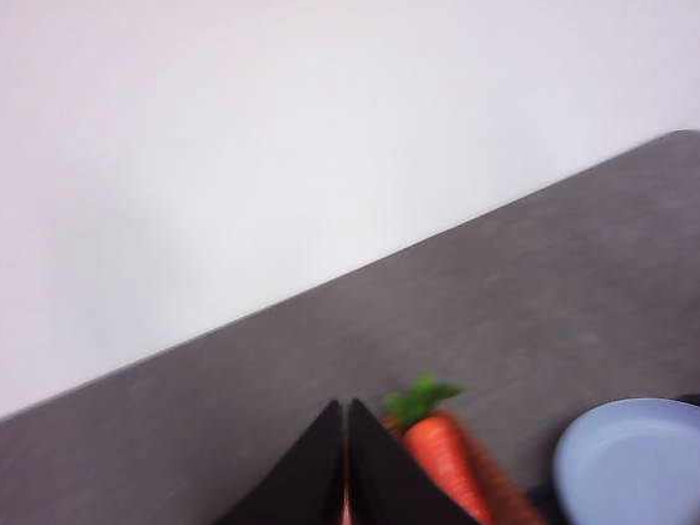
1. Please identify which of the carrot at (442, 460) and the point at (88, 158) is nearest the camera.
the carrot at (442, 460)
